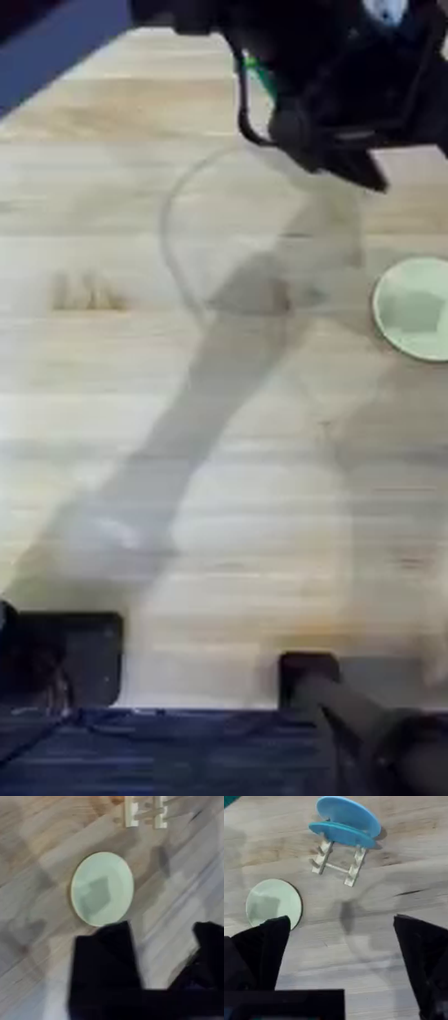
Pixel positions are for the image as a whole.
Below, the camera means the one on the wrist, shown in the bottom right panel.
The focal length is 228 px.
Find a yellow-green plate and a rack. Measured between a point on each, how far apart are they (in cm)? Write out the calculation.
Yellow-green plate: at (273, 903), depth ≈ 45.7 cm
Rack: at (339, 858), depth ≈ 44.7 cm
Gap in the image plane ≈ 15.9 cm
Depth gap = 45.7 − 44.7 = 1.0 cm
Distance = √(gap in the image plane² + depth gap²) = √(15.9² + 1.0²) = 15.9 cm
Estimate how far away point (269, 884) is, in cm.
45.7
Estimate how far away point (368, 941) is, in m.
0.440
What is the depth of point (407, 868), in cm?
43.2
